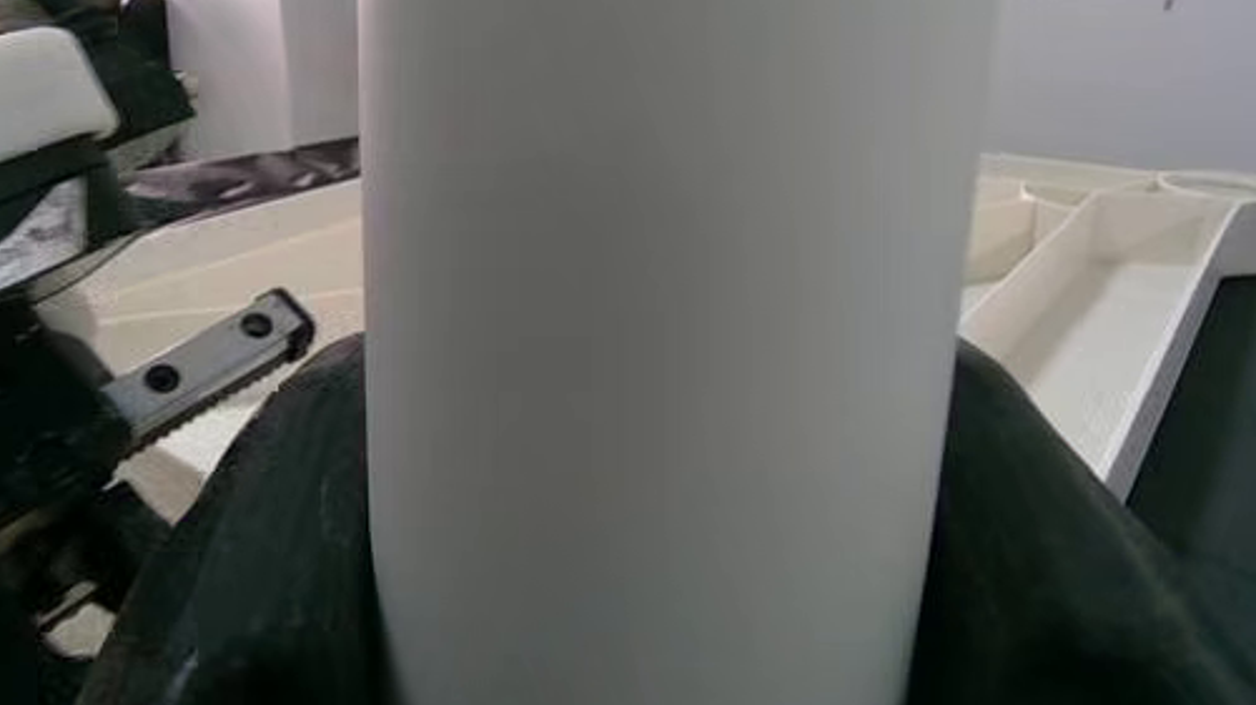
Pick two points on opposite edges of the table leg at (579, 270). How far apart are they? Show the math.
Actual size: about 3.7 cm
Edges: (367, 270), (958, 270)
Size in pixels = 958 - 367 = 591 px
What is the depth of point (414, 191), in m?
0.060
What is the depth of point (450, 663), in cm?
6.1
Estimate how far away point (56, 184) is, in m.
0.117
